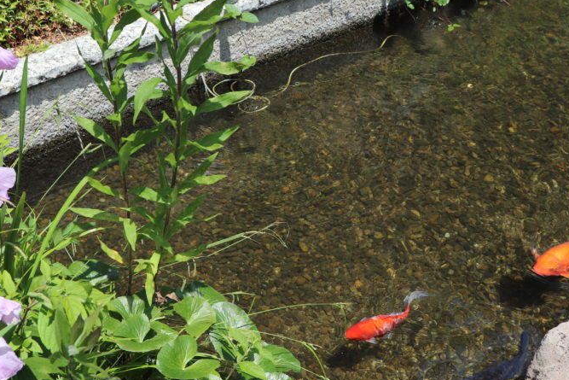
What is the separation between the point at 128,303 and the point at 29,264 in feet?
1.00

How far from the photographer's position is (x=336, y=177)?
12.7 ft

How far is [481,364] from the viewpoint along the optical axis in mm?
2822

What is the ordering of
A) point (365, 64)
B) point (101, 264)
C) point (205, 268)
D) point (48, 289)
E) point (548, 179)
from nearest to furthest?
point (48, 289) < point (101, 264) < point (205, 268) < point (548, 179) < point (365, 64)

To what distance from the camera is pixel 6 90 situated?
143 inches

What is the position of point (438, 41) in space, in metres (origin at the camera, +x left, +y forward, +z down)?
(-1.22, 5.47, -1.19)

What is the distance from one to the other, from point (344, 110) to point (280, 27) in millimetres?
984

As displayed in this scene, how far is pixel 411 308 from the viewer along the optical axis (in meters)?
3.09

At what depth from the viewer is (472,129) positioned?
434 centimetres

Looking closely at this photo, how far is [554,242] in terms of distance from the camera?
137 inches

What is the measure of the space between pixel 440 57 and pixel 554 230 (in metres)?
2.05

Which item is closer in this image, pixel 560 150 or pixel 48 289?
pixel 48 289

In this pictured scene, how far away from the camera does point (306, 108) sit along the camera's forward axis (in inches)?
178

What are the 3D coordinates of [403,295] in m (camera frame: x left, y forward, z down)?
(-0.55, 3.13, 0.49)

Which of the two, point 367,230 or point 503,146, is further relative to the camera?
point 503,146

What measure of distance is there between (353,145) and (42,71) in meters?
1.88

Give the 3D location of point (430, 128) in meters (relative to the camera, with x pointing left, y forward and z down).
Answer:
(-0.92, 4.32, -0.39)

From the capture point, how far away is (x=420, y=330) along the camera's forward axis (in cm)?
298

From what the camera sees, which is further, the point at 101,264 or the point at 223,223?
the point at 223,223

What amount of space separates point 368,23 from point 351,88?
112 centimetres

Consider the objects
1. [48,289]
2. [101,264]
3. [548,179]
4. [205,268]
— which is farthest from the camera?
[548,179]

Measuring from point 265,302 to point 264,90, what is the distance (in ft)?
6.86

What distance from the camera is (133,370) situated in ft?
6.08
